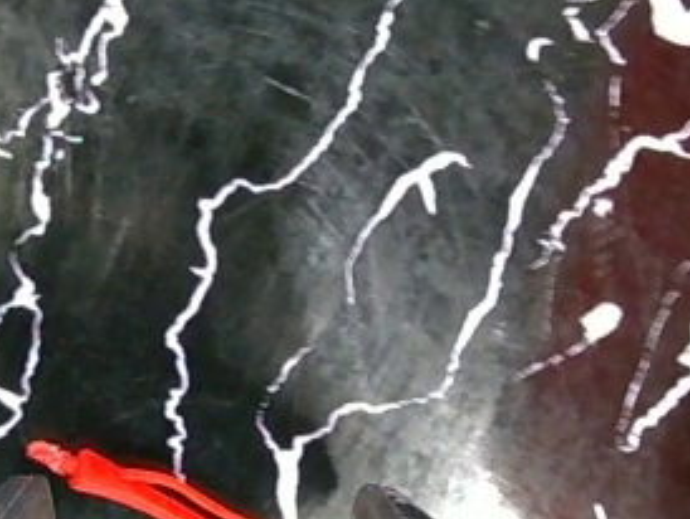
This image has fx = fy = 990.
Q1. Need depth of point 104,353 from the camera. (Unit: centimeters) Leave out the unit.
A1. 14.4

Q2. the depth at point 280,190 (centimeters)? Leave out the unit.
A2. 14.9

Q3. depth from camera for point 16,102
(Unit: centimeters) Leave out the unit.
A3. 13.6

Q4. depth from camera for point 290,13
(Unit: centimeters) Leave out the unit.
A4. 14.6

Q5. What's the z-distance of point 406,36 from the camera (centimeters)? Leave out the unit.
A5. 15.1

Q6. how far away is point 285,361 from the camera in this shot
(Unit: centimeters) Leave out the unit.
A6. 15.2

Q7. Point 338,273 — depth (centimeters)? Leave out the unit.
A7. 15.3

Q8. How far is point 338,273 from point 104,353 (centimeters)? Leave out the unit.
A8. 3.8

